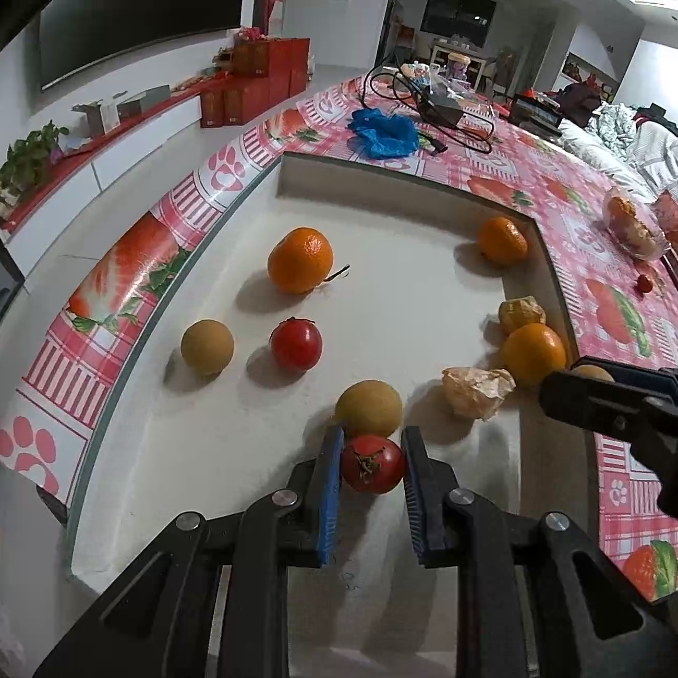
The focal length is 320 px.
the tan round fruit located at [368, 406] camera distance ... 11.9 cm
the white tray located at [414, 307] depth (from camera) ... 18.2 cm
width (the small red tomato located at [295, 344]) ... 2.4 cm
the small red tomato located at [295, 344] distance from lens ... 13.3 cm
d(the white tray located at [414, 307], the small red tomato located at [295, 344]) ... 7.9 cm
